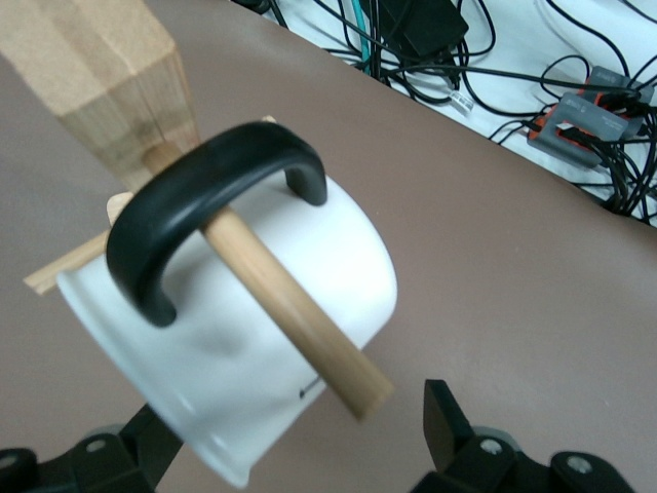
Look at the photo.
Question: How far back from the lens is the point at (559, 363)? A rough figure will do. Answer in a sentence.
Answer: The distance from the camera to the point at (559, 363) is 0.47 m.

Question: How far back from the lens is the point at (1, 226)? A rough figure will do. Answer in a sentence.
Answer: The distance from the camera to the point at (1, 226) is 0.36 m.

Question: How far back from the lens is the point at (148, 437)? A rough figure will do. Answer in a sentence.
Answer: The distance from the camera to the point at (148, 437) is 0.12 m.

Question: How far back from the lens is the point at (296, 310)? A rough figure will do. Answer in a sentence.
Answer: The distance from the camera to the point at (296, 310) is 0.09 m.

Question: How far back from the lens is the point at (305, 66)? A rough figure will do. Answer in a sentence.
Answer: The distance from the camera to the point at (305, 66) is 0.45 m.

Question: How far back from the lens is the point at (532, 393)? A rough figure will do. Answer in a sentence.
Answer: The distance from the camera to the point at (532, 393) is 0.46 m.

